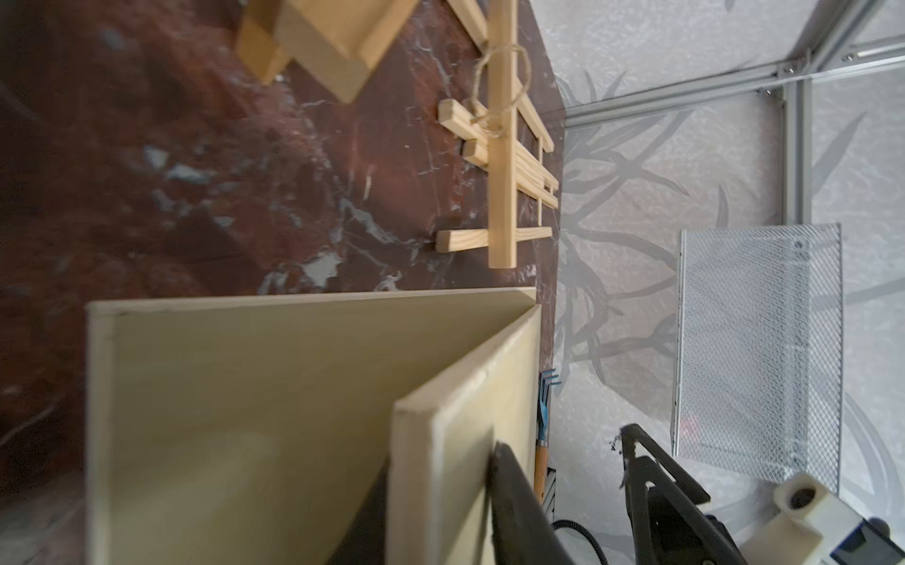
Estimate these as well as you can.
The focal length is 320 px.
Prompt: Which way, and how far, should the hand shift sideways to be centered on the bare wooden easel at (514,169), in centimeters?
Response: 5.6 to the right

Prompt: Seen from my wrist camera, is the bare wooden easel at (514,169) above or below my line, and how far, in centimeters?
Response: 4.3 up

